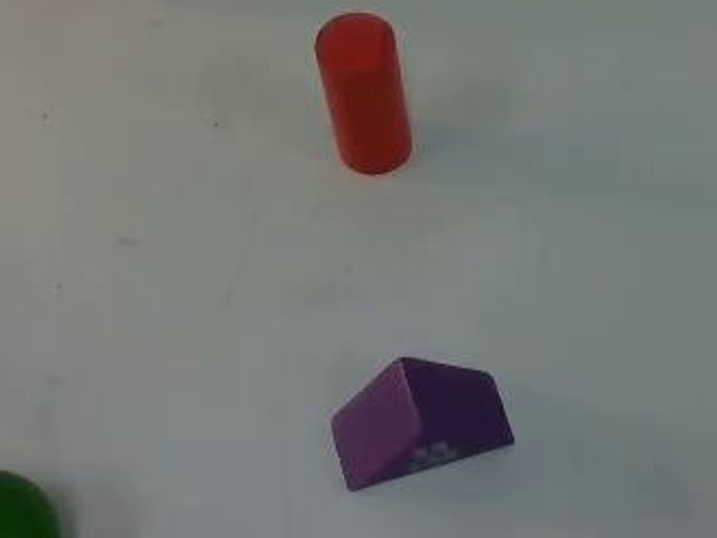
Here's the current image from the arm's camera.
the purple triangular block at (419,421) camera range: 42.1 centimetres
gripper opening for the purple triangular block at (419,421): 3.9 centimetres
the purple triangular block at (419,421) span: 5.8 centimetres
